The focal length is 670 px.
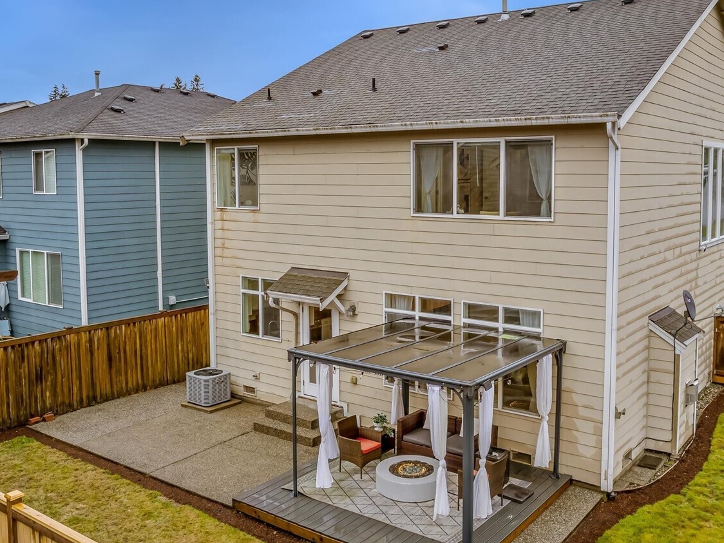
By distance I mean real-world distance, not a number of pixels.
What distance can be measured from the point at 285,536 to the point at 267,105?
909 centimetres

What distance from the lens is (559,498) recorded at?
372 inches

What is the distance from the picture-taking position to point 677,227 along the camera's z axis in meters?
11.8

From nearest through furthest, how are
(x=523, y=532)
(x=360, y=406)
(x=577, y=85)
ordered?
(x=523, y=532), (x=577, y=85), (x=360, y=406)

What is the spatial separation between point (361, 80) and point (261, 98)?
2.43 metres

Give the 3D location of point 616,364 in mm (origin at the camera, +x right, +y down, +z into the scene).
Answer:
(3688, 1341, 9550)

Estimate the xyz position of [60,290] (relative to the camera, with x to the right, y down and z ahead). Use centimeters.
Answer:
(-796, 52, 1831)

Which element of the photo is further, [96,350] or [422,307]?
[96,350]

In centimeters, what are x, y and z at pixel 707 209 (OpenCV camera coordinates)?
(699, -126, 1336)

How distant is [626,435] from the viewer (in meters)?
10.1

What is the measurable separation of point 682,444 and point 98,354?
11377mm

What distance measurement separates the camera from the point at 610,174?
9244 mm

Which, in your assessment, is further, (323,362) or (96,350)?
(96,350)

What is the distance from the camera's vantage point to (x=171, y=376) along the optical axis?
51.4ft

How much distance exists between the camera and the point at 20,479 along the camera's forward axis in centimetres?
1073

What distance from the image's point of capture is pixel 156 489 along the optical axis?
33.9 feet

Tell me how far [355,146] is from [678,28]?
5768 millimetres

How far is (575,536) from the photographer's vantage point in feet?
27.7

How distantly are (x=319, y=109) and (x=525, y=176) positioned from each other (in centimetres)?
476

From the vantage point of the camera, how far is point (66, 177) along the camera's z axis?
58.3 ft

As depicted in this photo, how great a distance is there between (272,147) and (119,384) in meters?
6.09

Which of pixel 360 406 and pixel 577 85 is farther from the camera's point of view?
pixel 360 406

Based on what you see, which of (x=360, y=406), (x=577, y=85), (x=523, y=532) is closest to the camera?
(x=523, y=532)
